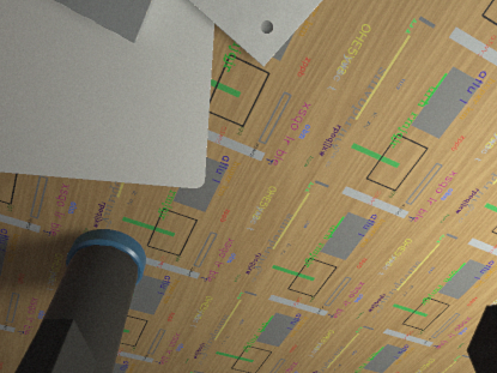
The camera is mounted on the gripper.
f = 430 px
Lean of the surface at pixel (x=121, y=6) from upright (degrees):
90
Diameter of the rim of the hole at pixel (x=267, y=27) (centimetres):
1
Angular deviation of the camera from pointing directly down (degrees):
33
